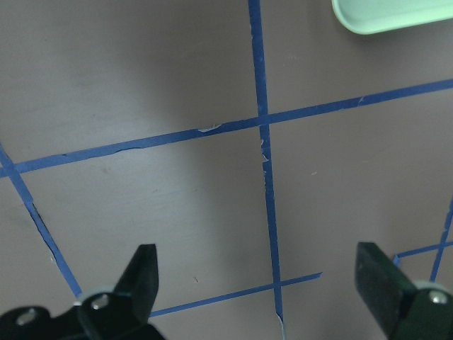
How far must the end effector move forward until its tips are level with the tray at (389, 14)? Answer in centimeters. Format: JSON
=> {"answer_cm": 16.6}
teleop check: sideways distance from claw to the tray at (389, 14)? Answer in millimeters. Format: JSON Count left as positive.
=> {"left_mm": -123}
